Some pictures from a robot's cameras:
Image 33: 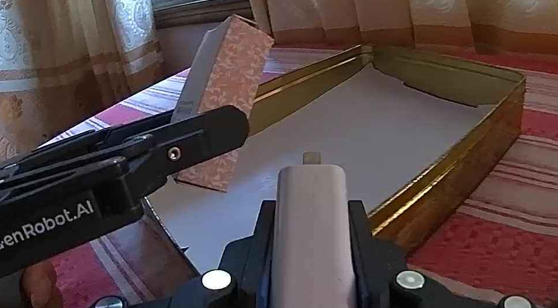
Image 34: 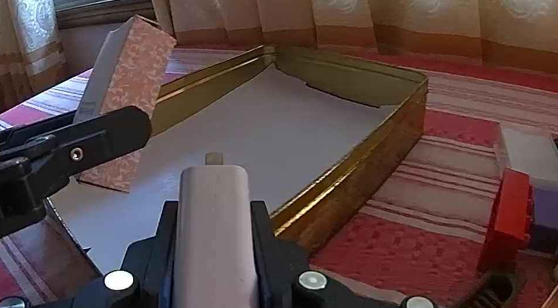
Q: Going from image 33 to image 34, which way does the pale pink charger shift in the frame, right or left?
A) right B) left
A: B)
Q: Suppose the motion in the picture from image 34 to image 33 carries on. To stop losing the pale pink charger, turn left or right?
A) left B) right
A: B)
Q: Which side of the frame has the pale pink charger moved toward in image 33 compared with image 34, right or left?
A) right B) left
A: A)
